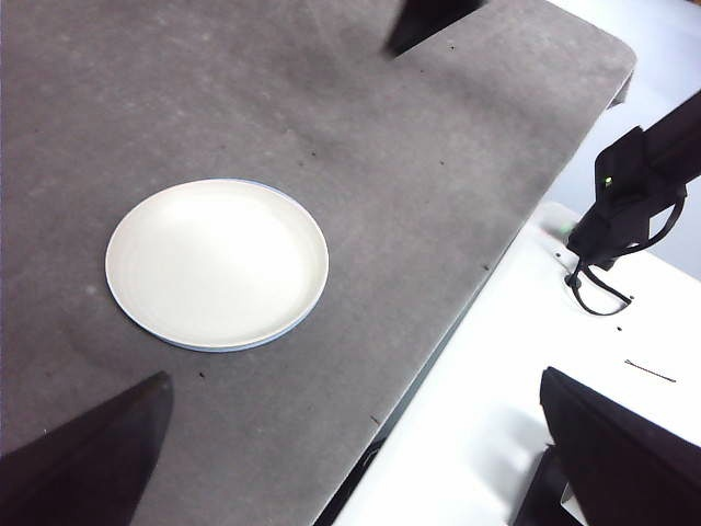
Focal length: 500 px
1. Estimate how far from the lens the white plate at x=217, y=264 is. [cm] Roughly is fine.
50 centimetres.
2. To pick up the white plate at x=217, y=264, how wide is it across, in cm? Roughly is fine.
21 centimetres.
